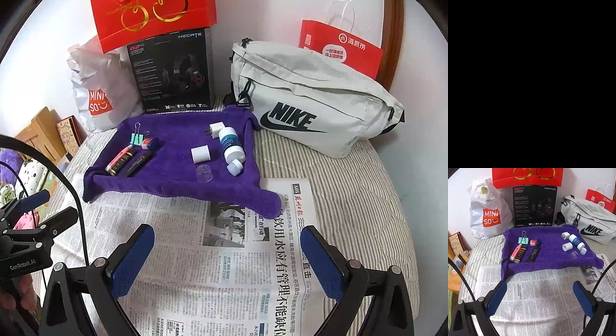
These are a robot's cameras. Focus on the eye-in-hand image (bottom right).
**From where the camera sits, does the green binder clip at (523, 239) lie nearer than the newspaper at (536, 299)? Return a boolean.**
False

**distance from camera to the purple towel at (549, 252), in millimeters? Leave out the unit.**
317

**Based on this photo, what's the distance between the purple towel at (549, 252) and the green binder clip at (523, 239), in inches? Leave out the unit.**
4.7

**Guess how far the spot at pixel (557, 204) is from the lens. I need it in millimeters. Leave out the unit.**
450

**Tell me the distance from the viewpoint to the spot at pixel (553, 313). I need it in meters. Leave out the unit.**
0.169

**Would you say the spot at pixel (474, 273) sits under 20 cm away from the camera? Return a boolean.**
False

